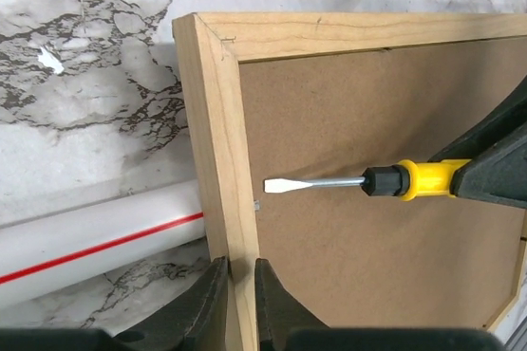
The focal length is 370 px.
left/right shift for the screwdriver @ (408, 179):
right 7.6 cm
the screwdriver forward separation from the fingertips along the tool axis:
4.3 cm
the wood strip @ (208, 65) lateral displacement from the fingertips:
left 1.0 cm
